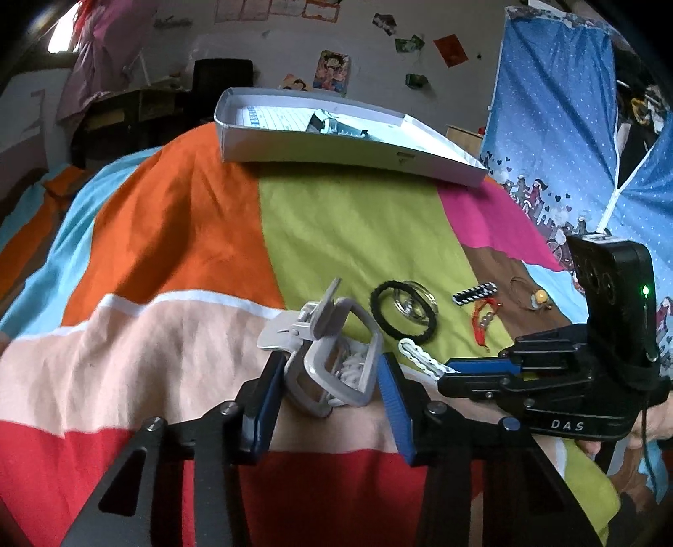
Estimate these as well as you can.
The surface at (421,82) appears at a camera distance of 63.9 inches.
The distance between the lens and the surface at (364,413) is 4.7 inches.
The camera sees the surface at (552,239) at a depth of 28.8 inches.
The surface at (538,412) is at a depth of 3.6 inches.
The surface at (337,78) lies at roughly 60.2 inches from the camera.
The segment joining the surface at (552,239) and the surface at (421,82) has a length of 74.0 inches.
